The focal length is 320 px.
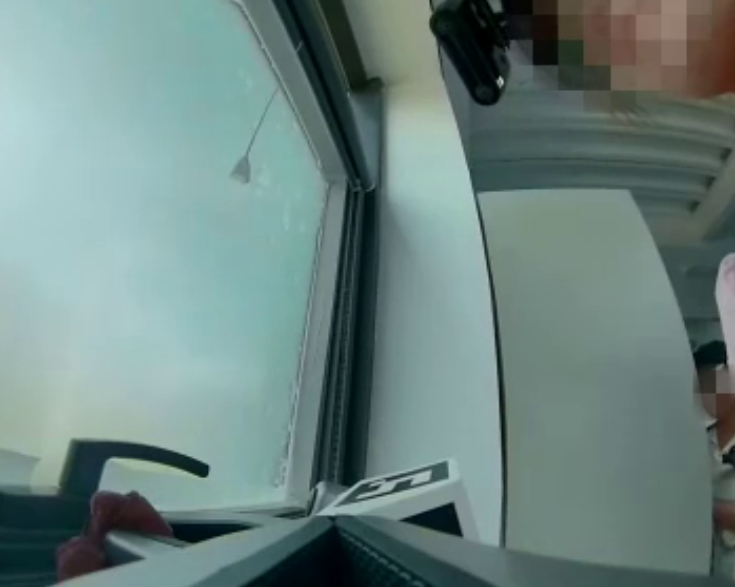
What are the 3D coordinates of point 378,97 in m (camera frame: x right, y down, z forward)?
(0.053, -0.734, 1.158)

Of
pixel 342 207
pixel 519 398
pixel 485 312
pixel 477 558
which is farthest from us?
pixel 342 207

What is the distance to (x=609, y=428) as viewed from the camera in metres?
0.499

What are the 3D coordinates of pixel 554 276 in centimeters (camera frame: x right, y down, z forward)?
(40.7, -4.8, 67.1)

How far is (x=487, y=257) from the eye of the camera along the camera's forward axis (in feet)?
2.389

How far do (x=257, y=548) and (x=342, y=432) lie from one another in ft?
1.554

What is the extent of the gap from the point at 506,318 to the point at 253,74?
2.130ft

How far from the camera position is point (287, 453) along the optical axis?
47.8 centimetres

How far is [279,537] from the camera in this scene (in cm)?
7.4

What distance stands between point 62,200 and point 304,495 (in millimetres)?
508

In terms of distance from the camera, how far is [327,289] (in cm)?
64.9

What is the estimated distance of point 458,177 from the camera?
87.6 cm

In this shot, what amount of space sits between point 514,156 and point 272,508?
1.964 m

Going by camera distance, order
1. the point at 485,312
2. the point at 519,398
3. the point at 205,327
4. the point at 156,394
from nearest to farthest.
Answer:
the point at 156,394 < the point at 205,327 < the point at 519,398 < the point at 485,312

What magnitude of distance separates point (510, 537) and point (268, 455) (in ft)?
1.454

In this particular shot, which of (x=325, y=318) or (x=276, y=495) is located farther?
(x=325, y=318)

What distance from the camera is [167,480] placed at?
23.3 centimetres

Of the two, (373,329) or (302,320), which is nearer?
(302,320)

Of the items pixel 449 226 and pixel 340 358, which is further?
pixel 449 226

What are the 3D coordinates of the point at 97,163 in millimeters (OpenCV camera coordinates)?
(-220, -124, 215)

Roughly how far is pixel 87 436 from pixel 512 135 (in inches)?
78.21

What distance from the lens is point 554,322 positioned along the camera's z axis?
0.622 meters

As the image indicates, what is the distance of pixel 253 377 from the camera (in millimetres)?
414
